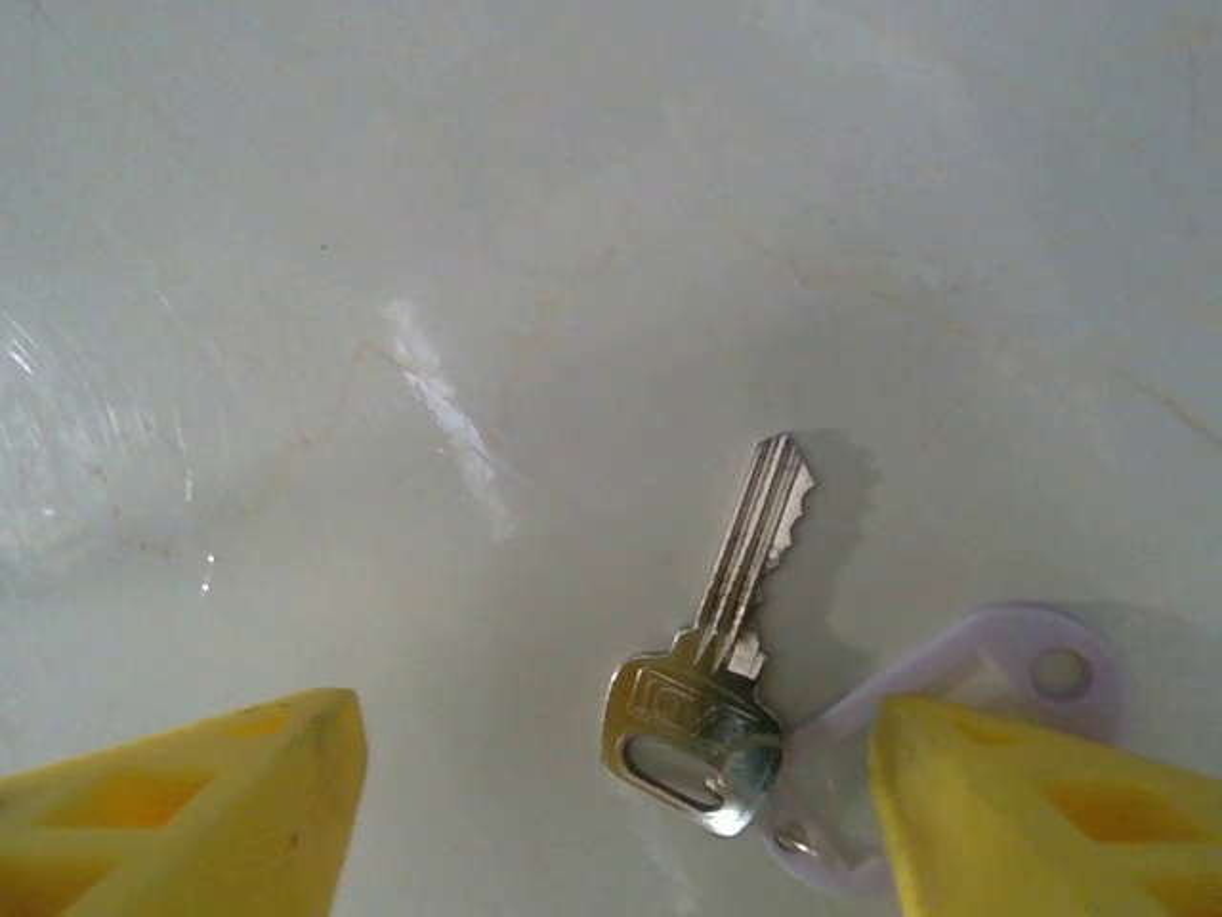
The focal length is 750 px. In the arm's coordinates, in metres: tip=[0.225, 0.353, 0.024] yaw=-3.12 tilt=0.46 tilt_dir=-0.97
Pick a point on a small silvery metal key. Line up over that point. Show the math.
Small silvery metal key: at (684, 711)
Where the gripper would land: (636, 696)
Error right in the picture ~ 0.007 m
Error up in the picture ~ -0.001 m
Picture right, in the arm's axes = (cos(yaw), sin(yaw)) = (cos(-3.12), sin(-3.12)) = (-1.000, -0.022)
Picture up, in the arm's axes = (-sin(yaw), cos(yaw)) = (0.022, -1.000)
Move = error right * picture right + error up * picture up = 0.007 * (-1.000, -0.022) + (-0.001) * (0.022, -1.000) = (-0.007, 0.001) m
Goal = tip + move = (0.225, 0.353) + (-0.007, 0.001) = (0.218, 0.354) m
Distance to move = sqrt((-0.007)**2 + 0.001**2) = 0.007 m
Lined up before the move (within 0.02 m)? 0.007 < 0.02, so yes
